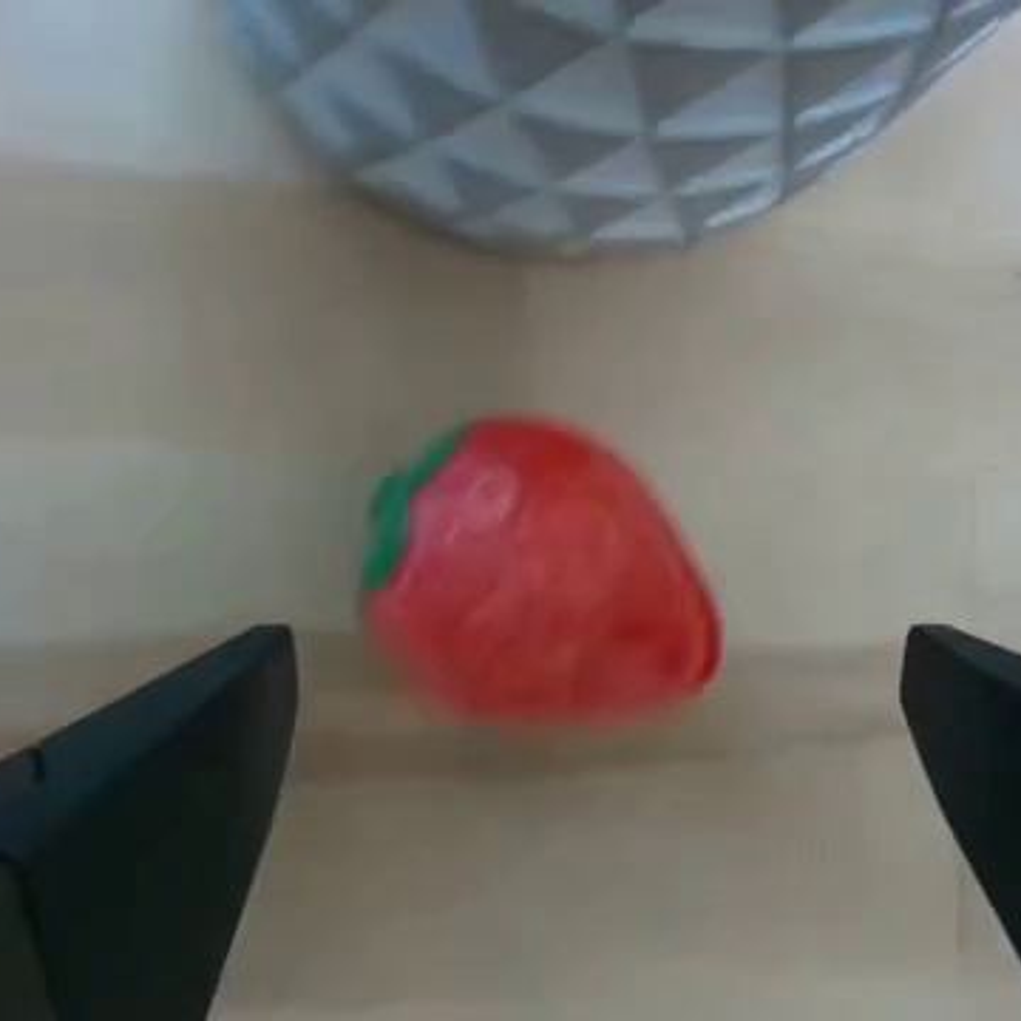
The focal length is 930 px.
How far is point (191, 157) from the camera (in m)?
0.15
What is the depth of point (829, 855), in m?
0.16
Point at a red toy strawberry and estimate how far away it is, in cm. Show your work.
Location: (543, 602)
Opposite edges: (364, 570), (699, 570)
Apparent size = 699 - 364 = 335 px
Actual size ≈ 4.4 cm
Depth = focal length · actual size / apparent size = 930 · 4.4 / 335 = 12.2 cm
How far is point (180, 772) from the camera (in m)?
0.07
